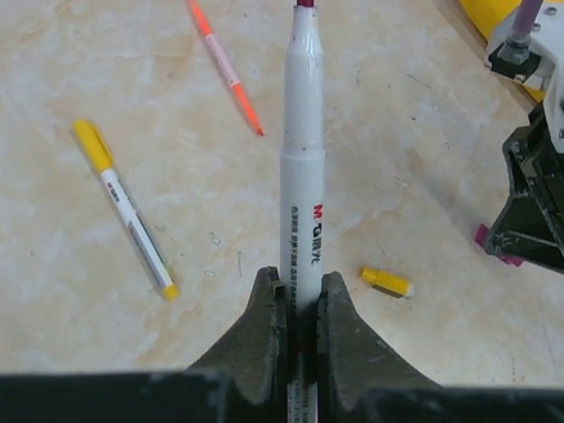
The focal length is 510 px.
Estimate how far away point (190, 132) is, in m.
0.38
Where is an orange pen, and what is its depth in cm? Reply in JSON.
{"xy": [213, 44], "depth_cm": 39.8}
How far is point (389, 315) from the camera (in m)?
0.37
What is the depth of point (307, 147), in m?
0.10
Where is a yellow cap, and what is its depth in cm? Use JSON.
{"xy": [89, 136], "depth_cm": 35.0}
